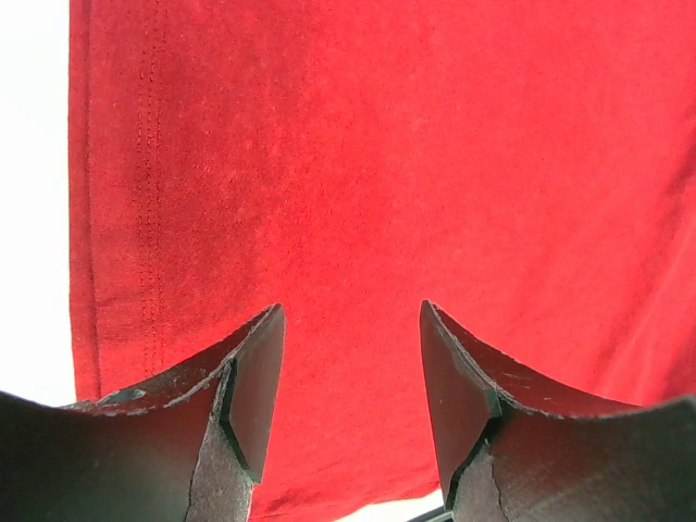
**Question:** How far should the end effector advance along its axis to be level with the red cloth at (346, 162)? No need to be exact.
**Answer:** 3 in

